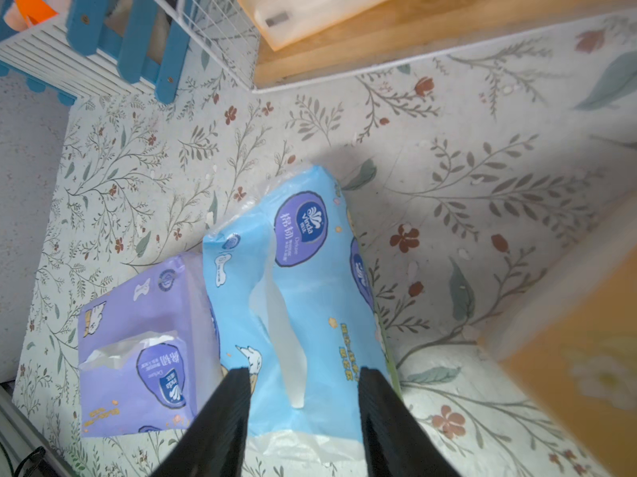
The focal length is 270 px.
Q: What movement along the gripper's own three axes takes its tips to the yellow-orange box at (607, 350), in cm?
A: 9.2 cm to the right, 2.2 cm up, 0.4 cm back
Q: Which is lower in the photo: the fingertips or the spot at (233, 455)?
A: the spot at (233, 455)
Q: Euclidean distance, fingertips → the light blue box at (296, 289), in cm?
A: 5.8 cm
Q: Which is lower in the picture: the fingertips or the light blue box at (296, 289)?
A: the fingertips
